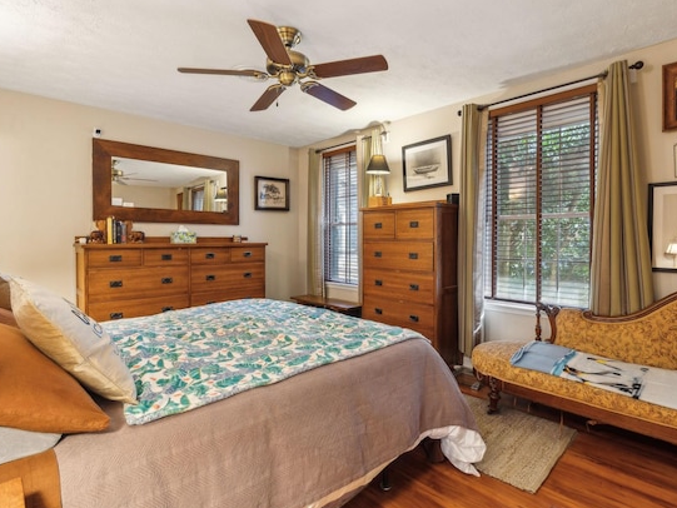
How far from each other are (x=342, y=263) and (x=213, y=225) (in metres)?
1.68

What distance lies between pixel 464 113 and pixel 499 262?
4.68 feet

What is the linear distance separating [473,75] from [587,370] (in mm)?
2363

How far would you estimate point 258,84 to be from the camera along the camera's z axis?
3212mm

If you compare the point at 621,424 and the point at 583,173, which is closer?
the point at 621,424

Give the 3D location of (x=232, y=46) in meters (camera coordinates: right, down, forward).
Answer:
(-0.72, -1.42, 2.60)

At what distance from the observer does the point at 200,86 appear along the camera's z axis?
10.8 ft

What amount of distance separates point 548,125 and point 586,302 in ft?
4.89

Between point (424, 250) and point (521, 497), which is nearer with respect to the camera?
point (521, 497)

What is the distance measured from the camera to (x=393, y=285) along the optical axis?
3654 millimetres

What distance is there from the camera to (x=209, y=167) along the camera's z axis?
4.64m

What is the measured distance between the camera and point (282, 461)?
133cm

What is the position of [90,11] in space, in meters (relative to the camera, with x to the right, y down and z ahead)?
(-1.43, -1.40, 2.25)

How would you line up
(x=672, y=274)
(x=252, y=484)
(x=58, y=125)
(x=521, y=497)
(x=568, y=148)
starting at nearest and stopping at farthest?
(x=252, y=484), (x=521, y=497), (x=672, y=274), (x=568, y=148), (x=58, y=125)

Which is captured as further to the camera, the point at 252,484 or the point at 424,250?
the point at 424,250

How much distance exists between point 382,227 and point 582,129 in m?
1.89

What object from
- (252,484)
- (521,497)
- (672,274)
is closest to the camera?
(252,484)

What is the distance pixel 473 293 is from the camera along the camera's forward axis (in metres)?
3.34

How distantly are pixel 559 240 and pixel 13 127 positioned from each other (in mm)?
4872

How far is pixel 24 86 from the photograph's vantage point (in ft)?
11.2

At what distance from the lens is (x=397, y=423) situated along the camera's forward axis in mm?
1722

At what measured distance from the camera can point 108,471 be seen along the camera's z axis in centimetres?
105

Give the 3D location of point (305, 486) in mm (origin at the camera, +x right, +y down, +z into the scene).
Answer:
(-114, 840, 1366)
